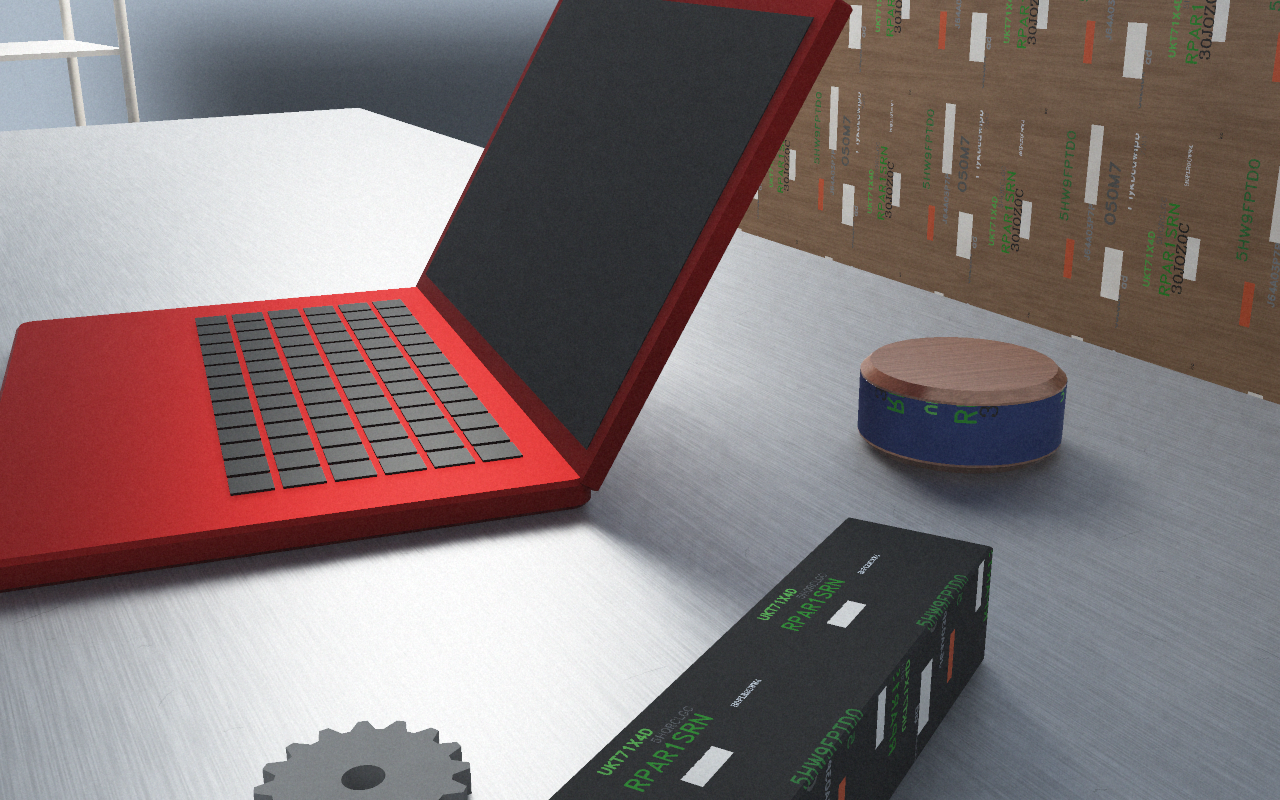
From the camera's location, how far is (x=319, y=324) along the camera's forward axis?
0.726m

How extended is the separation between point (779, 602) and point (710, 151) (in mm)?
225

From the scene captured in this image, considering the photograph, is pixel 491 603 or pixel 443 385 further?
pixel 443 385

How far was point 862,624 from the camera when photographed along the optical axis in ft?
1.162

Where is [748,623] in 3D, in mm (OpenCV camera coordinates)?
(28, 58, 355)

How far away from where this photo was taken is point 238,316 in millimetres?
743

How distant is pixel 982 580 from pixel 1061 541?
110mm

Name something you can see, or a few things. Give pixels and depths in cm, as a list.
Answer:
- laptop (441, 359): 66.4 cm

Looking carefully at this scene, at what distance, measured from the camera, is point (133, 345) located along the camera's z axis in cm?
69.5

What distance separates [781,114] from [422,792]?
0.279 meters

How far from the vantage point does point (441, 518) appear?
503 mm

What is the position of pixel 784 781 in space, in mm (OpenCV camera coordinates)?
(30, 80, 289)

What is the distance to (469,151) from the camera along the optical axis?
4.573 ft

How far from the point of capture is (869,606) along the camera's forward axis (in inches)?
14.32

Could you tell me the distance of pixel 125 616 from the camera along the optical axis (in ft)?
1.452

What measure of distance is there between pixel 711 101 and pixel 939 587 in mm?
251

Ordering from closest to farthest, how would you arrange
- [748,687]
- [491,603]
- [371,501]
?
[748,687], [491,603], [371,501]

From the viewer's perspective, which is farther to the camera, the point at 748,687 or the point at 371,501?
the point at 371,501
